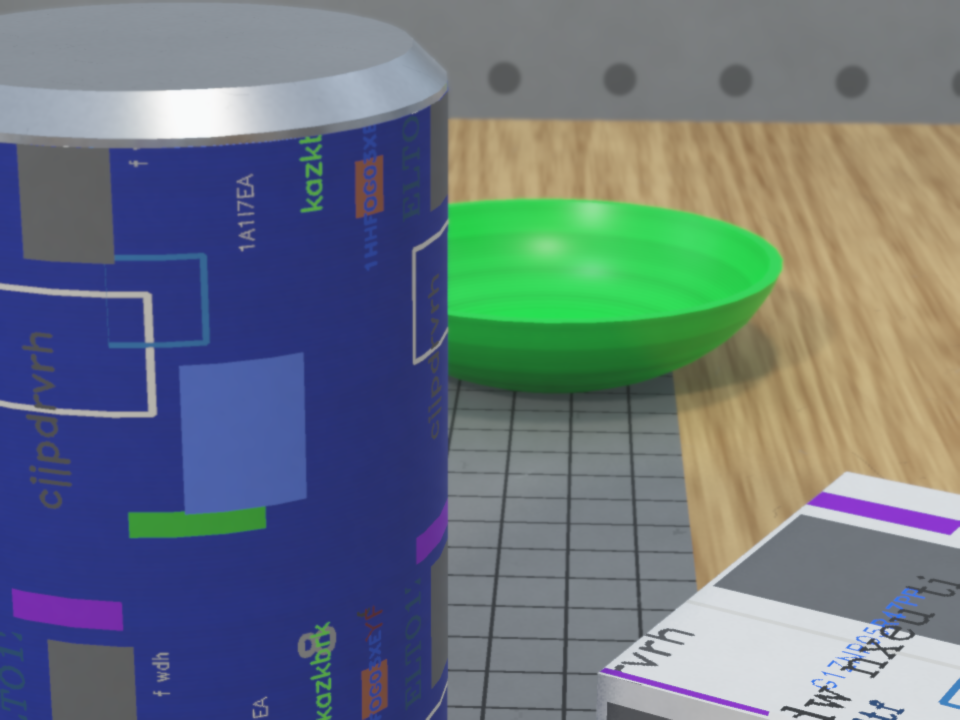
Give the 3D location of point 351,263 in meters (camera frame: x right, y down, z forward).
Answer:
(-0.014, -0.010, 0.235)

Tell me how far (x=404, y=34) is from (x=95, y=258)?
0.172 feet

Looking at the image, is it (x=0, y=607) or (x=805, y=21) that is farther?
(x=805, y=21)

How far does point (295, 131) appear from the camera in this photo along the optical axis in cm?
22.6

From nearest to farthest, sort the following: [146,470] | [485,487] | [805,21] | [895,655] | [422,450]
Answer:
[146,470] < [422,450] < [895,655] < [485,487] < [805,21]

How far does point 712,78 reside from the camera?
95.3 cm

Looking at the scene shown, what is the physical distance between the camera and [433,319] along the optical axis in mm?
252

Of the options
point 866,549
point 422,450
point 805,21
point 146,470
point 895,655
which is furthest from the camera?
point 805,21

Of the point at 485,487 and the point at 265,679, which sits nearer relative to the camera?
the point at 265,679

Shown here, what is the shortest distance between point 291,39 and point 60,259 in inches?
1.73

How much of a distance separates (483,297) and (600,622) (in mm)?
181

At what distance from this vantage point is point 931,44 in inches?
37.22

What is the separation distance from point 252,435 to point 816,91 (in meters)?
0.750

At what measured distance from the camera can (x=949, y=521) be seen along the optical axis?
362mm

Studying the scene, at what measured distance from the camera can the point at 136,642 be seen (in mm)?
239

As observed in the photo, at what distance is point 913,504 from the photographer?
0.369 metres

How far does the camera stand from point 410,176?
24.1 cm

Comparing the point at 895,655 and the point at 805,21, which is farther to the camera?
the point at 805,21

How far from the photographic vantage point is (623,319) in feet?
1.547

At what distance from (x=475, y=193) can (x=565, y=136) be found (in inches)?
3.52

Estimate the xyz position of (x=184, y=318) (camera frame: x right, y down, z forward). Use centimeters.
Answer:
(-3.1, -0.4, 22.8)

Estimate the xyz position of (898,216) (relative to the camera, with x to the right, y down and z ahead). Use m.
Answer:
(0.128, -0.044, 0.665)

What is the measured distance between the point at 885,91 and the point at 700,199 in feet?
0.975
